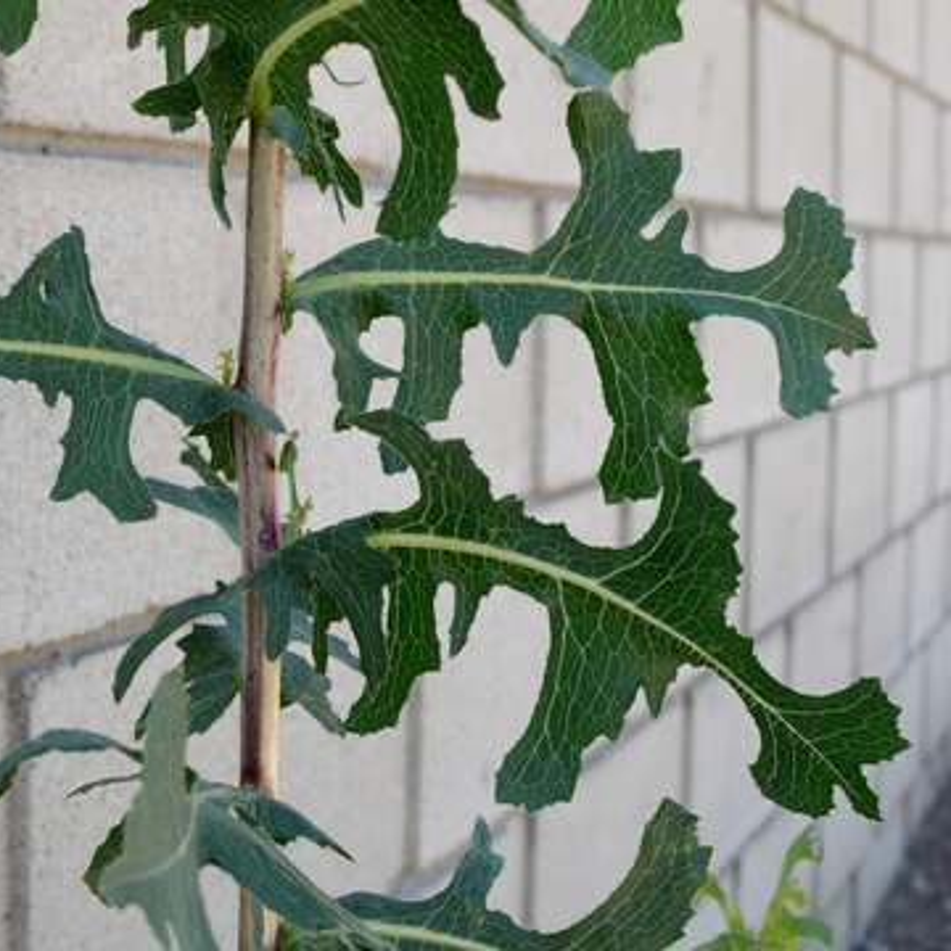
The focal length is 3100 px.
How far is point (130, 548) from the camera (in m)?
1.264
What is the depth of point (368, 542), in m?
0.820
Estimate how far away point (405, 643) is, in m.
0.829
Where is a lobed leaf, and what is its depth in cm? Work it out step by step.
Location: (585, 624)
Opposite edges: (173, 608), (896, 730)
Size in pixels = √((896 - 173)² + (730 - 608)²) = 733 px
Physical size ≈ 19.6 cm
Distance from the camera = focal length × physical size / size in pixels = 3100 × 19.6 / 733 = 82.9 cm
